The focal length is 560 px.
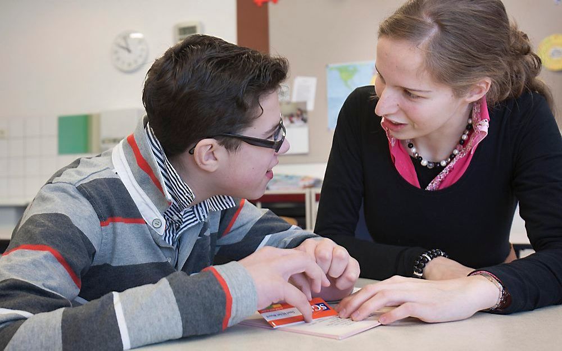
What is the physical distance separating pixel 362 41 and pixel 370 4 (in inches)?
11.3

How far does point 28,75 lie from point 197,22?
68.3 inches

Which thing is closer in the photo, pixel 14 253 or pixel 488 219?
pixel 14 253

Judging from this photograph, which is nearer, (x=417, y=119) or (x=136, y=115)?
(x=417, y=119)

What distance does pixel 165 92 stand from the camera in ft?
3.53

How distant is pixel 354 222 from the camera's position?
4.76ft

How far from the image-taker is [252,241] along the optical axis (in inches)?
50.3

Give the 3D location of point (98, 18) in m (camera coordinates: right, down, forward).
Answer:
(-1.67, -1.44, 5.14)

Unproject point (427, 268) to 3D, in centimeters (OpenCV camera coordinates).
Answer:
(30, 19, 116)

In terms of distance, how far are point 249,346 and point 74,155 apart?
4766 millimetres

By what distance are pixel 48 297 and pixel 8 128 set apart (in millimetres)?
5005

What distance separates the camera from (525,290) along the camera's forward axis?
3.09 feet

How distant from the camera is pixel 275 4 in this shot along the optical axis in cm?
461

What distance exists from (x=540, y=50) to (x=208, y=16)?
8.70 feet

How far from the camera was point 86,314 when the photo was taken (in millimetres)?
711

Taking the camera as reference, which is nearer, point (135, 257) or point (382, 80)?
point (135, 257)

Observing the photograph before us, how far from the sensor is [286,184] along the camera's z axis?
4.18 meters

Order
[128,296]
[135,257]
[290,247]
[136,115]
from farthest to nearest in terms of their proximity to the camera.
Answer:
[136,115] → [290,247] → [135,257] → [128,296]

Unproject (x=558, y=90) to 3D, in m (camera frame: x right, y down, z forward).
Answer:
(1.94, -0.60, 3.94)

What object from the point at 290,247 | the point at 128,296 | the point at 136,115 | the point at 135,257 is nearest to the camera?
the point at 128,296

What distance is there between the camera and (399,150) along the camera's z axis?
1.43m

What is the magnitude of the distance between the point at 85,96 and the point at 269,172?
4.36m

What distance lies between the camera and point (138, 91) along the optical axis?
503cm
